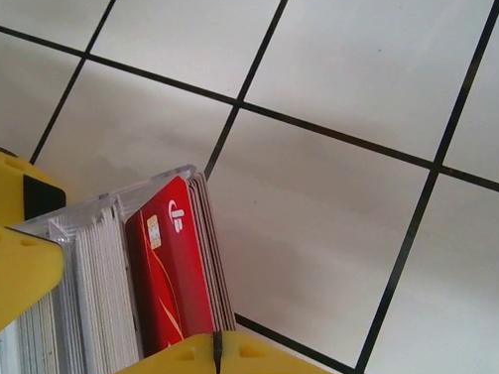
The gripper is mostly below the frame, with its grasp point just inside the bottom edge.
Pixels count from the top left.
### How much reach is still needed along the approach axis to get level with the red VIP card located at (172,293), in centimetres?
The red VIP card located at (172,293) is 2.9 cm ahead.

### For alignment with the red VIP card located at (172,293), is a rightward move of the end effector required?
no

